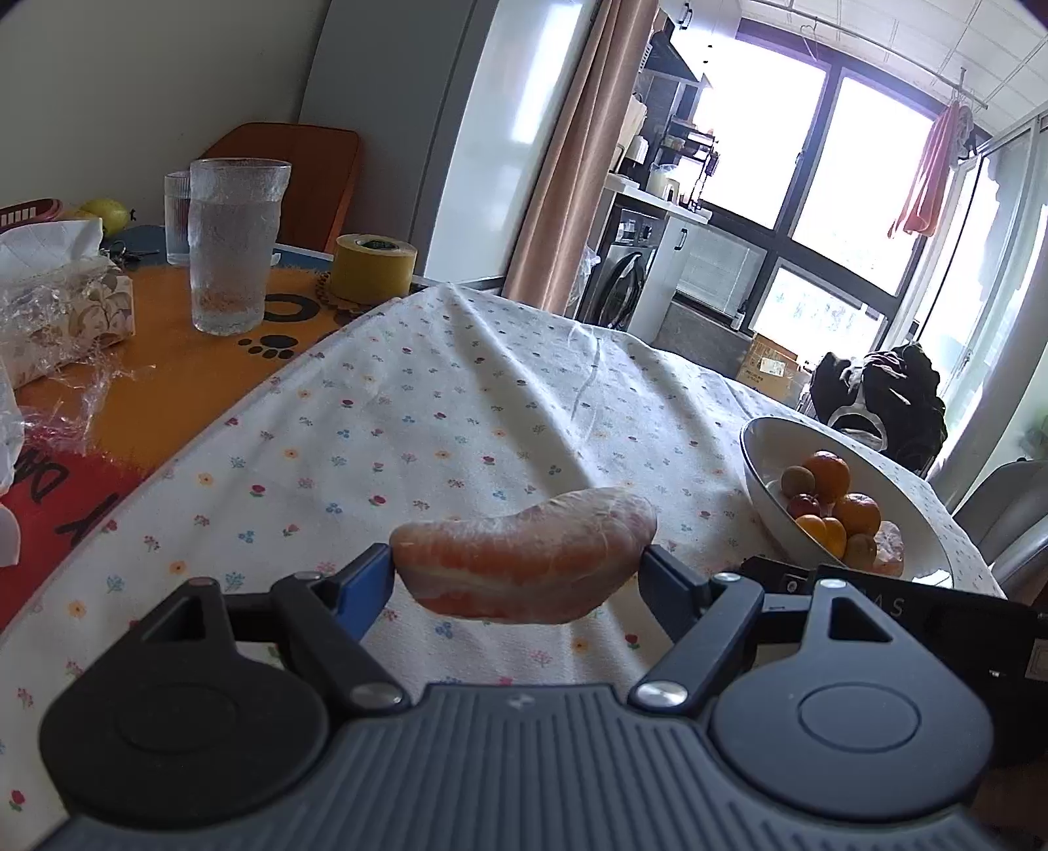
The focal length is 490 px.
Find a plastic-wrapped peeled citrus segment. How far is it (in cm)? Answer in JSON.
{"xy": [525, 557], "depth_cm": 12.1}
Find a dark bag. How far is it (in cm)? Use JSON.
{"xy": [878, 400], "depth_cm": 102.9}
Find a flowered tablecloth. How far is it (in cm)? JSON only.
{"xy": [459, 391], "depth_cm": 32.4}
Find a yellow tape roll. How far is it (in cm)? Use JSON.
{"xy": [374, 265], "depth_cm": 40.7}
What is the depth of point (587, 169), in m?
1.131
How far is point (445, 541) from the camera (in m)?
0.125
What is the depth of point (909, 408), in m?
0.957
